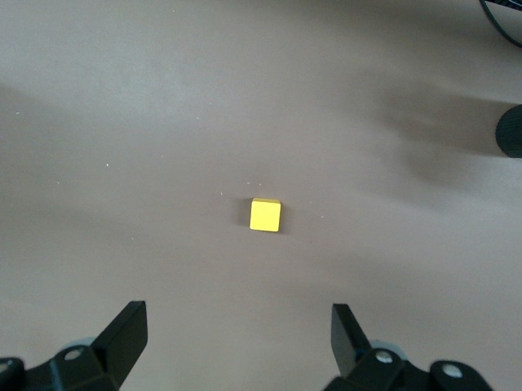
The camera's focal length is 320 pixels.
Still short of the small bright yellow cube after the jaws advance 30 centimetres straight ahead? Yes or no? yes
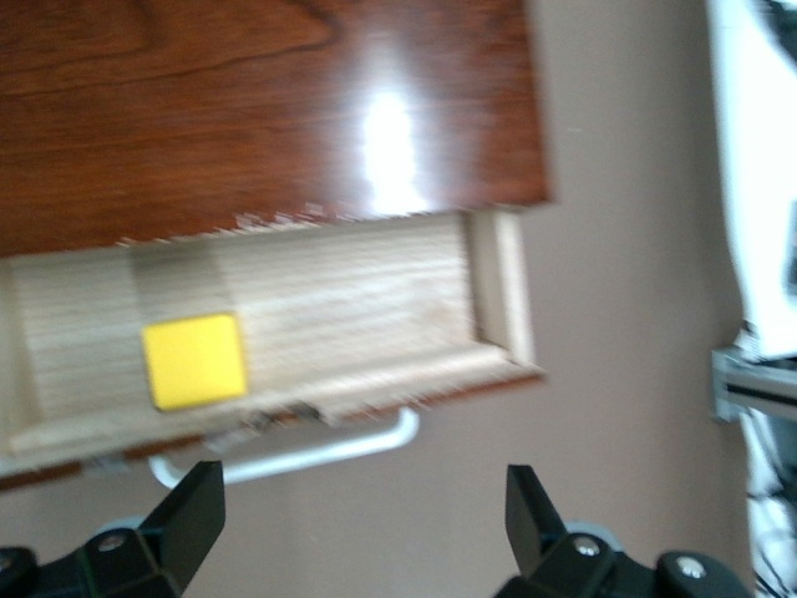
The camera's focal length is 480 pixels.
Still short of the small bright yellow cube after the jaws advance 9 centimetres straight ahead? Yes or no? yes
